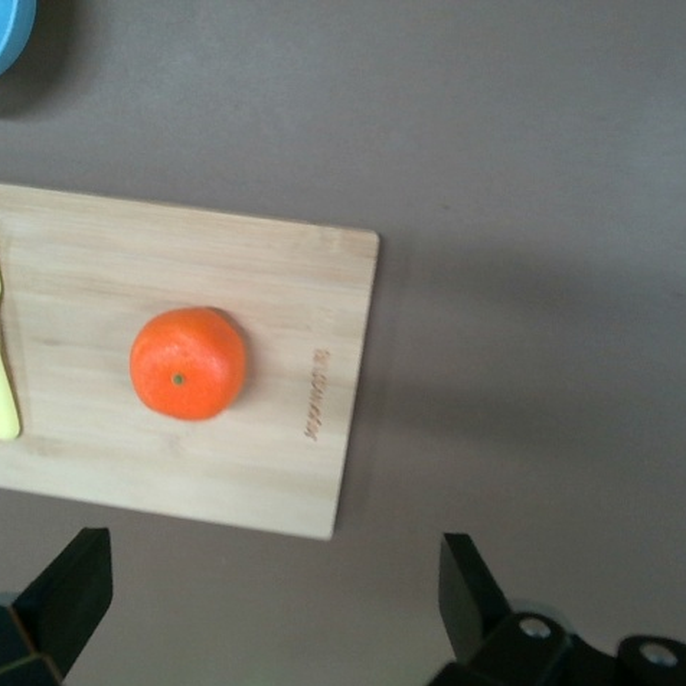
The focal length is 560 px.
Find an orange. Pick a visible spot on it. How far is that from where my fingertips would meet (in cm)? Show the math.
Where the fingertips would meet: at (276, 563), depth ~ 16.4 cm
Orange: at (186, 352), depth ~ 34.2 cm
Ahead = object depth - fingertip depth = 34.2 - 16.4 = 17.8 cm
Right of the fingertips ~ -6.6 cm
Down from the fingertips ~ -6.2 cm
Straight-line distance = sqrt(ahead**2 + right**2 + down**2) = sqrt(17.8**2 + (-6.6)**2 + (-6.2)**2) = 20.0 cm
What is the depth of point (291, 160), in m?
0.364
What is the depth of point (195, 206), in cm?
37.4
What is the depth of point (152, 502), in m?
0.443
